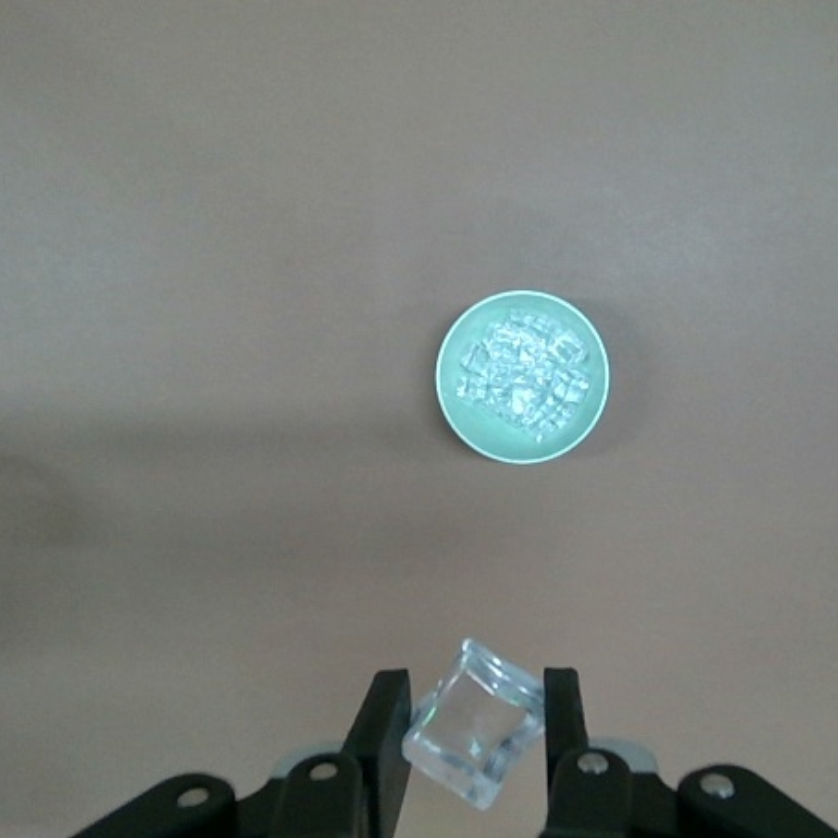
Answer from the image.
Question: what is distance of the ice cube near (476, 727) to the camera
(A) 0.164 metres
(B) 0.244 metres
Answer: (A) 0.164 metres

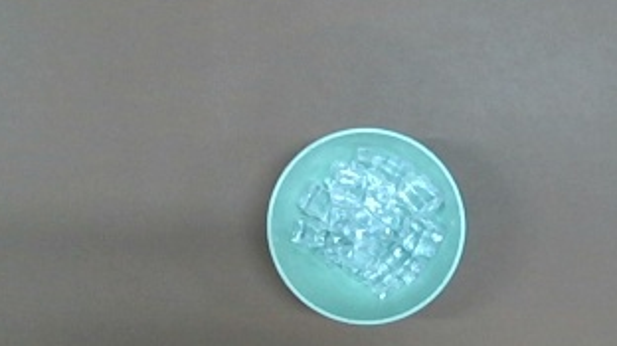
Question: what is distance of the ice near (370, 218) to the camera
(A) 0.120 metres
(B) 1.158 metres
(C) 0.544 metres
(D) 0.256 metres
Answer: (C) 0.544 metres

